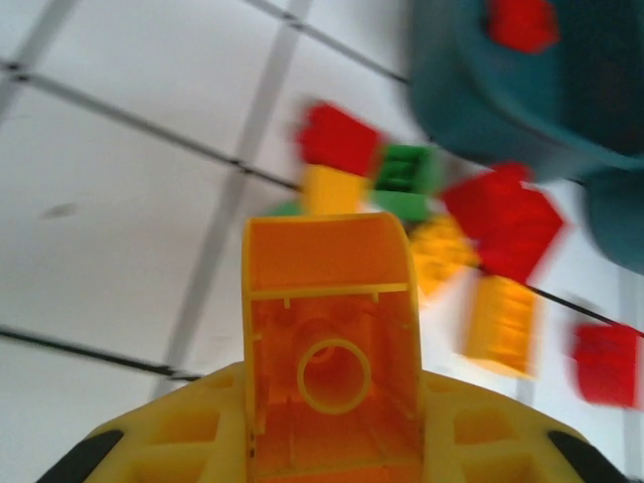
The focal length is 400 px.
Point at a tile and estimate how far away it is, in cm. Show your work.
Pixel: (106, 205)
Edges: (48, 335), (123, 127)
Size in the image = √((123 − 48)² + (335 − 127)²) = 221 px
Actual size ≈ 9.3 cm
Depth = focal length × actual size ÷ size in the image = 400 × 9.3 ÷ 221 = 16.8 cm
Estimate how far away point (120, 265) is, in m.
0.165
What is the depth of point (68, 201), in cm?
16.2
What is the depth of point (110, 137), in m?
0.175
